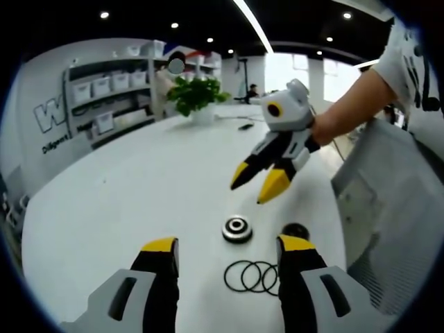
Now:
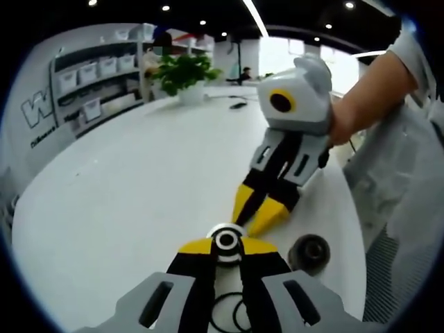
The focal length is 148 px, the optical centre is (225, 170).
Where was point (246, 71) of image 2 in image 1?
[253, 88]
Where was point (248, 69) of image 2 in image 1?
[255, 86]
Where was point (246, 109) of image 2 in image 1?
[253, 130]
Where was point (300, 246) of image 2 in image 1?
[286, 230]
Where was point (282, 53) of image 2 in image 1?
[287, 68]
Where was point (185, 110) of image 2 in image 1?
[198, 130]
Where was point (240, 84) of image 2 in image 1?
[247, 102]
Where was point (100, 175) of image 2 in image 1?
[129, 183]
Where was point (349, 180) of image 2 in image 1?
[336, 188]
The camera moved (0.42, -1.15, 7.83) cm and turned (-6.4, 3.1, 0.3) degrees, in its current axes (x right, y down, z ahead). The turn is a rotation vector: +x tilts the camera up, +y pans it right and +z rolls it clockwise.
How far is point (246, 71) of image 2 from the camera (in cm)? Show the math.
Same point in image 1: (253, 88)
Lens distortion: too large to triangulate
Estimated depth: about 389.5 cm
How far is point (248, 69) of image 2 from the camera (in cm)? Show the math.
Same point in image 1: (255, 86)
Lens distortion: too large to triangulate
Estimated depth: about 388.3 cm
